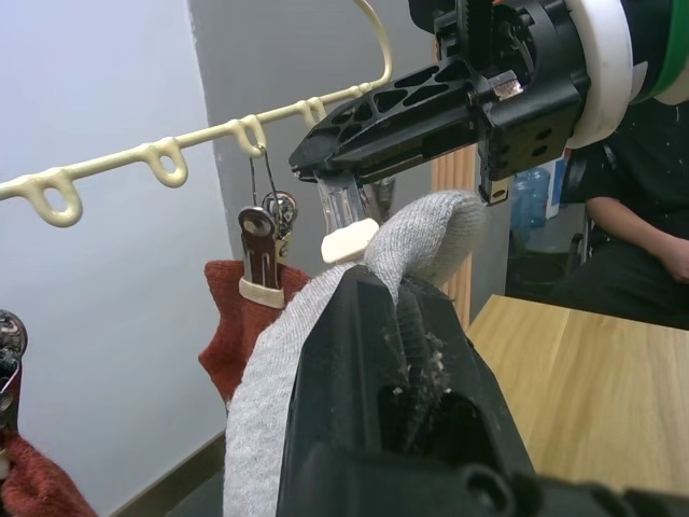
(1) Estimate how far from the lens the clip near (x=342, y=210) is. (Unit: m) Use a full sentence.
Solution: The clip near (x=342, y=210) has a depth from the camera of 0.149 meters.
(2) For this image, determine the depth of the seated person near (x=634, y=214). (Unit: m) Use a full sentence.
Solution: From the lens, the seated person near (x=634, y=214) is about 0.922 meters away.
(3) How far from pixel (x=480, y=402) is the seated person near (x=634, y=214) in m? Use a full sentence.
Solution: The distance separating the seated person near (x=634, y=214) and pixel (x=480, y=402) is roughly 1.071 meters.
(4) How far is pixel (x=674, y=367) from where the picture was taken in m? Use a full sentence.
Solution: Pixel (x=674, y=367) is at a depth of 0.430 meters.
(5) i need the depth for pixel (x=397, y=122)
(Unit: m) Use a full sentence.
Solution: The camera sees pixel (x=397, y=122) at a depth of 0.143 meters.
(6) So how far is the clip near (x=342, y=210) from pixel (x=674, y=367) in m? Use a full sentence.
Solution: The actual distance between the clip near (x=342, y=210) and pixel (x=674, y=367) is close to 0.462 meters.
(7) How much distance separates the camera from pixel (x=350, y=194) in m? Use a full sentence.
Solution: In camera coordinates, pixel (x=350, y=194) has a depth of 0.149 meters.
